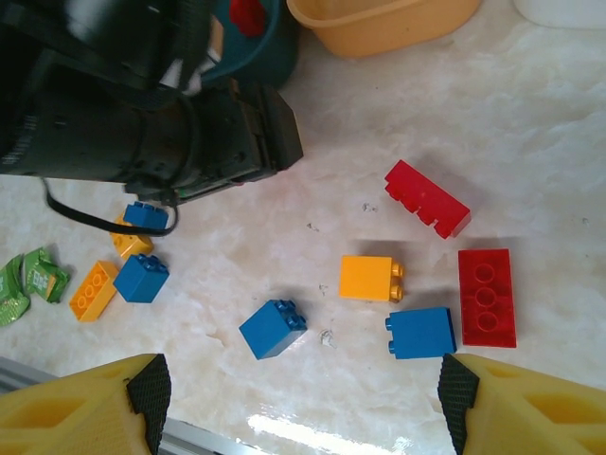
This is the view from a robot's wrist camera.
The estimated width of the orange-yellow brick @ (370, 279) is 32 millimeters.
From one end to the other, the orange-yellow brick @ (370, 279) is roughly 48 millimeters.
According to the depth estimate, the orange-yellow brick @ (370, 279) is 271 millimeters from the camera.
